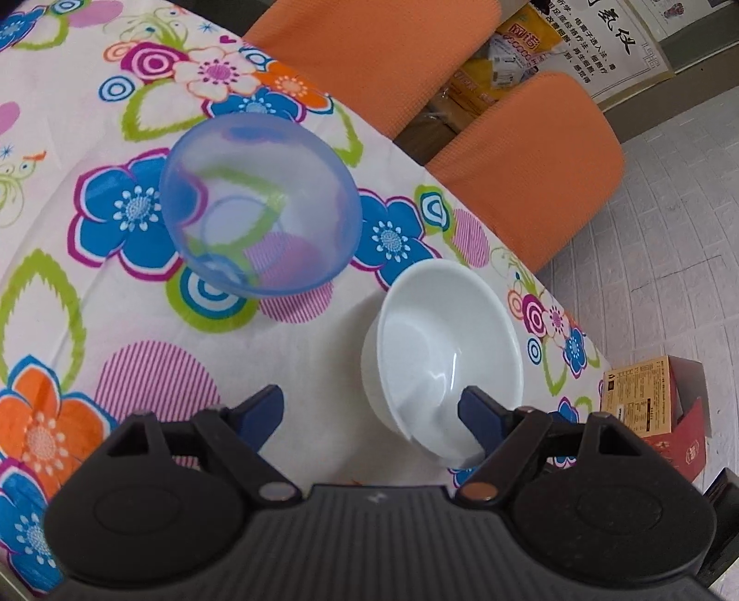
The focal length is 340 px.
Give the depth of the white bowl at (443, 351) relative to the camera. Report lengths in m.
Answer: about 0.232 m
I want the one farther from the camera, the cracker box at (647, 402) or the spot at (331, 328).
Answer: the cracker box at (647, 402)
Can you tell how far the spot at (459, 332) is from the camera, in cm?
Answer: about 22.6 cm
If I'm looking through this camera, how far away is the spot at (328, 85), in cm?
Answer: about 56.2 cm
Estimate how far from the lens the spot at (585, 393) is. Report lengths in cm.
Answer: about 37.6 cm
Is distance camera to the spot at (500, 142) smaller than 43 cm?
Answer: no
